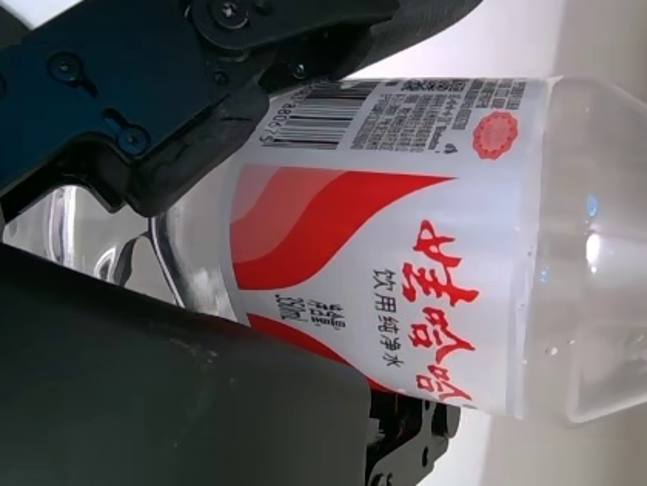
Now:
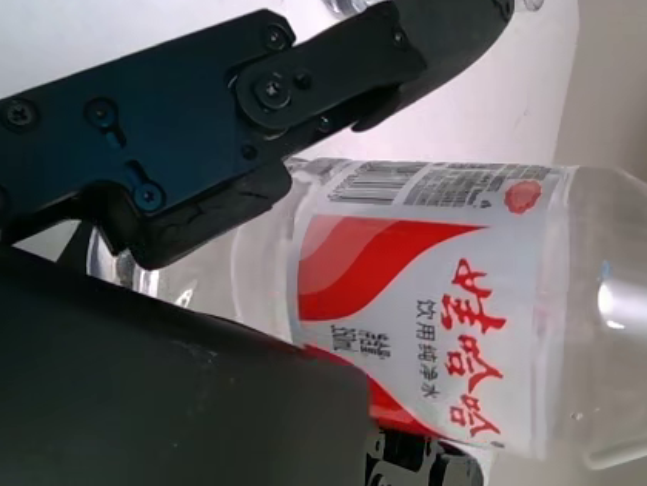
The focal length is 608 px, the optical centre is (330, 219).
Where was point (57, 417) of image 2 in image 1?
on the gripper
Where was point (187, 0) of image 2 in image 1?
out of view
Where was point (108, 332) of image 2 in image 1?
on the gripper
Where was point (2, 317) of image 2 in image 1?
on the gripper
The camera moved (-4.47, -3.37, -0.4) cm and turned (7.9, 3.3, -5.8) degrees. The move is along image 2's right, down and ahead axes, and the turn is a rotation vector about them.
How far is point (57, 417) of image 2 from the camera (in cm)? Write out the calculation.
In image 1: it moves with the camera, so can't triangulate
Estimated depth ≈ 5.5 cm
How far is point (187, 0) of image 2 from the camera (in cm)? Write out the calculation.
In image 1: out of view, so can't triangulate
Estimated depth ≈ 18.0 cm
